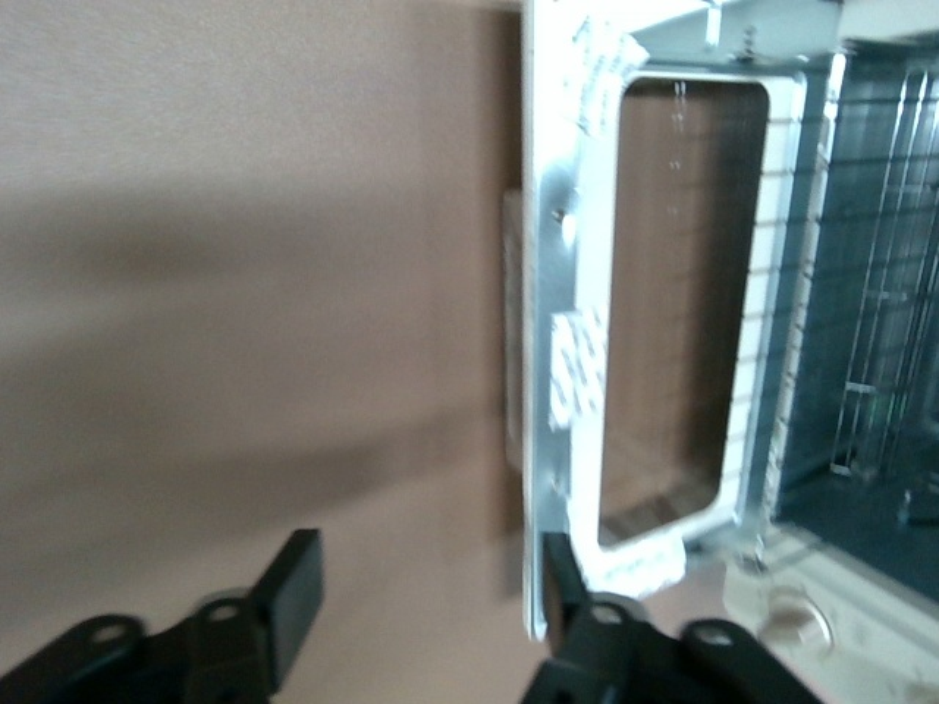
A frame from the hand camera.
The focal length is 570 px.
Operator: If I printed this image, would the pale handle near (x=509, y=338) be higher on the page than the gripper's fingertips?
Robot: Yes.
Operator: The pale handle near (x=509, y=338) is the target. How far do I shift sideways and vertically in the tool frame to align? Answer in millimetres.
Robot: 25 mm to the right, then 45 mm up.
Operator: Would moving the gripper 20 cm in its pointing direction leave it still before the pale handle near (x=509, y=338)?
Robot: No.
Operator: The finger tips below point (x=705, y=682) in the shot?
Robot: No.
